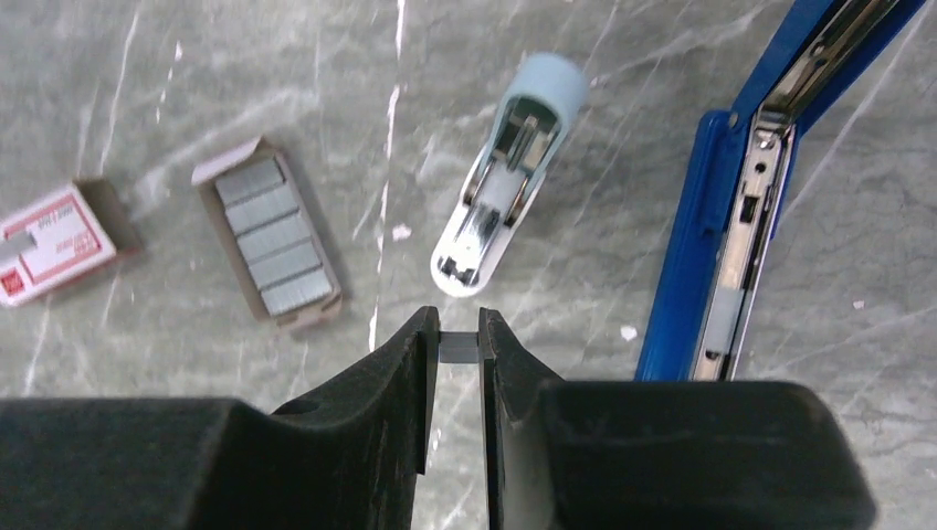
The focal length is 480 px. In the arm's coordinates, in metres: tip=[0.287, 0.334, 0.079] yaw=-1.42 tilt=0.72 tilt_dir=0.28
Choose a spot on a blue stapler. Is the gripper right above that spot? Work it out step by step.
Blue stapler: pixel (834, 33)
Where the gripper would land: (481, 281)
Gap right in the image ≈ 0.110 m
Gap up in the image ≈ 0.085 m
Image right, in the arm's axes = (cos(yaw), sin(yaw)) = (cos(-1.42), sin(-1.42)) = (0.150, -0.989)
Image up, in the arm's axes = (-sin(yaw), cos(yaw)) = (0.989, 0.150)
Move = gap right × image right + gap up × image up = 0.110 × (0.150, -0.989) + 0.085 × (0.989, 0.150) = (0.101, -0.096) m
New position = tip + move = (0.287, 0.334) + (0.101, -0.096) = (0.388, 0.238) m
Length of the move = √(0.101² + (-0.096)²) = 0.139 m
Lined up (within 0.02 m)? 0.139 ≥ 0.02, so no
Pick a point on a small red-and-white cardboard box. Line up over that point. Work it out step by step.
Small red-and-white cardboard box: pixel (66, 234)
Where the gripper would land: (481, 281)
Gap right in the image ≈ -0.190 m
Gap up in the image ≈ 0.021 m
Image right, in the arm's axes = (cos(yaw), sin(yaw)) = (cos(-1.42), sin(-1.42)) = (0.150, -0.989)
Image up, in the arm's axes = (-sin(yaw), cos(yaw)) = (0.989, 0.150)
Move = gap right × image right + gap up × image up = -0.190 × (0.150, -0.989) + 0.021 × (0.989, 0.150) = (-0.008, 0.191) m
New position = tip + move = (0.287, 0.334) + (-0.008, 0.191) = (0.279, 0.525) m
Length of the move = √((-0.008)² + 0.191²) = 0.191 m
Already lined up (within 0.02 m)? 0.191 ≥ 0.02, so no
